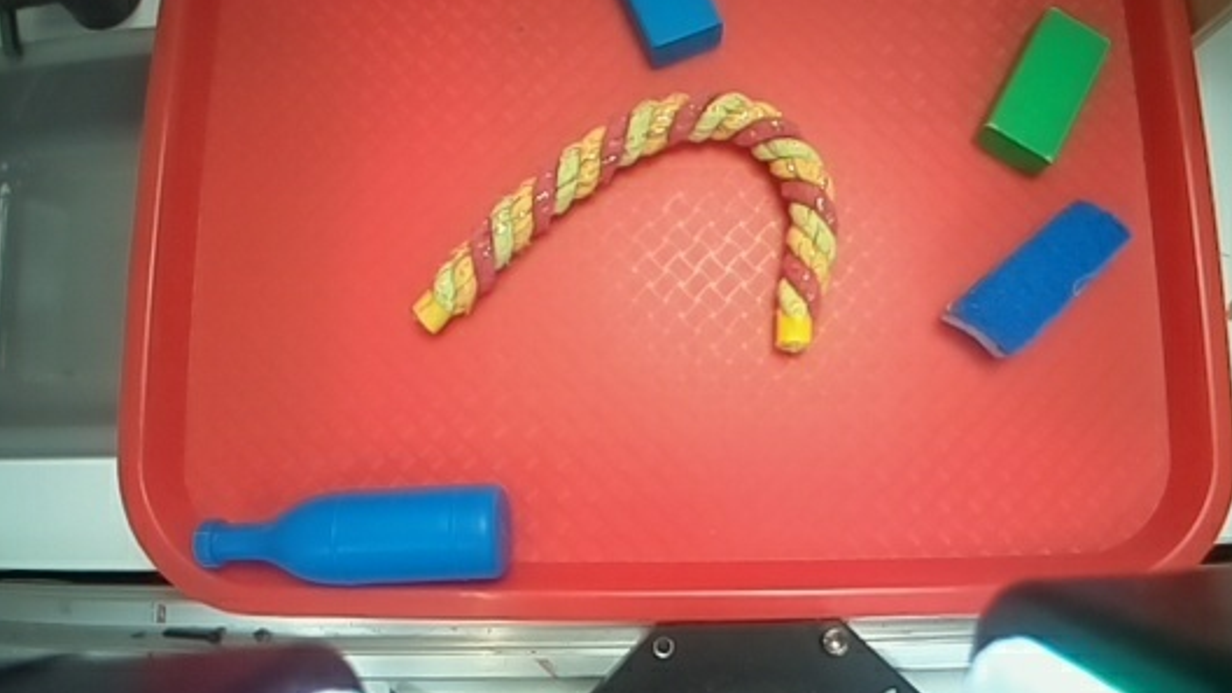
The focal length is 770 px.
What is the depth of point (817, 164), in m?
0.283
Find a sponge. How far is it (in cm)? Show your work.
Location: (1037, 278)
Edge pixels: (1015, 253), (1067, 306)
Size in the image = sqrt((1067 - 1015)**2 + (306 - 253)**2) = 74 px
Real size ~ 2.8 cm
Depth = focal length * real size / size in the image = 770 * 2.8 / 74 = 29.1 cm
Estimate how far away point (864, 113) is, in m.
0.300
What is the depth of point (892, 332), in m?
0.292
